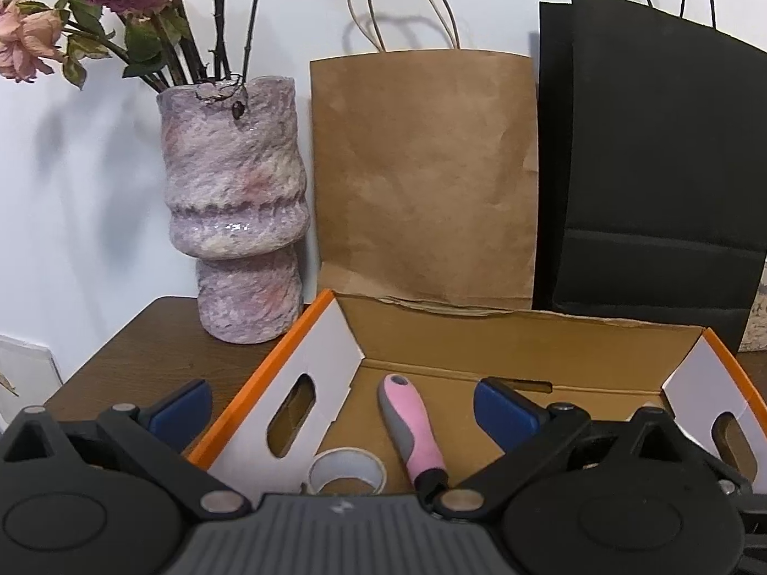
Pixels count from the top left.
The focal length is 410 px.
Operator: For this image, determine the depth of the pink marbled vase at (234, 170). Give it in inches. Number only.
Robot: 11.7
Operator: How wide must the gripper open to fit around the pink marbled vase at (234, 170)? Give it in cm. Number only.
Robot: 12.0
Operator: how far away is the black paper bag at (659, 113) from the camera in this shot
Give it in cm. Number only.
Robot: 23.0
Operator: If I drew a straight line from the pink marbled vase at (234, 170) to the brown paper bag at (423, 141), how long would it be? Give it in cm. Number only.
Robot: 15.4
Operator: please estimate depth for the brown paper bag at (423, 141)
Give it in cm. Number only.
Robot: 32.2
